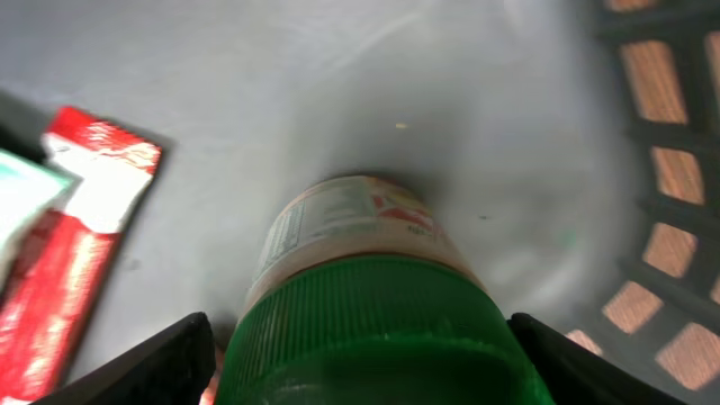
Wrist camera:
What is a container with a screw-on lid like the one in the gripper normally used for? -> It is normally used for storing things and keeping them sealed.
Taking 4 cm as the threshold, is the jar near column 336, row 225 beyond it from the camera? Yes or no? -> yes
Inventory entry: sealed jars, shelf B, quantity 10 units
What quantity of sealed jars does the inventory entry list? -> 10 units
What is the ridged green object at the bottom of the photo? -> It is the lid of a jar or bottle.
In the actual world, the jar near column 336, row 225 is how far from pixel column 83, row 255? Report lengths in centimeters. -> 9.8
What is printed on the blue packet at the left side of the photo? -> The long, shiny packet at the left is red and white, not blue.
